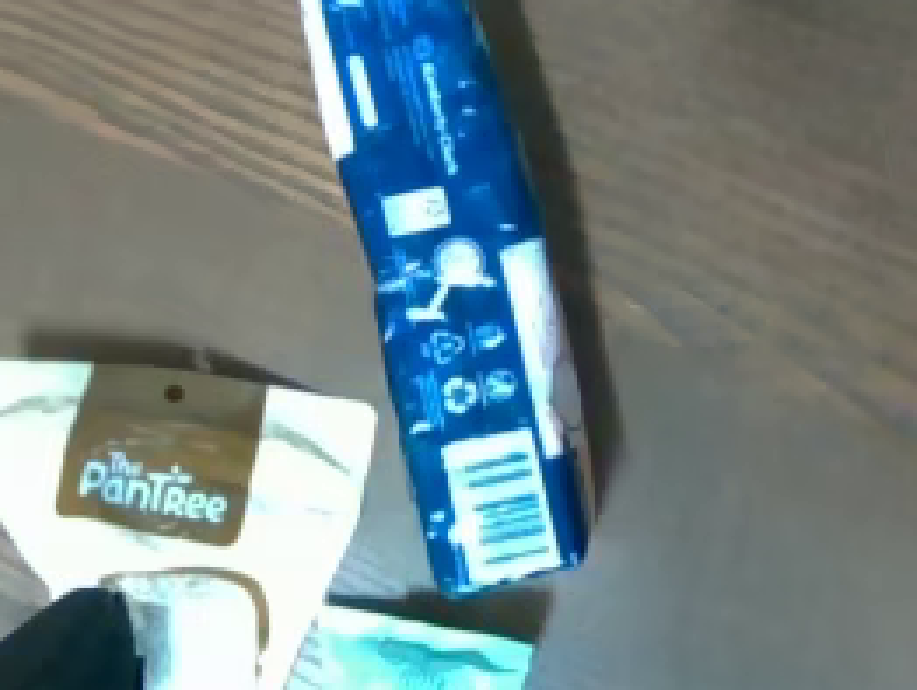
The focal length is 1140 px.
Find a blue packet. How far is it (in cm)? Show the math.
Pixel: (421, 141)
Edge pixels: (360, 230), (530, 189)
Apparent size = √((530 - 360)² + (230 - 189)²) = 175 px
True size ≈ 6.2 cm
Depth = focal length · true size / apparent size = 1140 · 6.2 / 175 = 40.4 cm
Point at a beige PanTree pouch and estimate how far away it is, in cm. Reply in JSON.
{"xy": [166, 481], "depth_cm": 42.3}
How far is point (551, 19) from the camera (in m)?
0.475
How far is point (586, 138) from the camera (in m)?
0.466
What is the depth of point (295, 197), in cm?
47.5
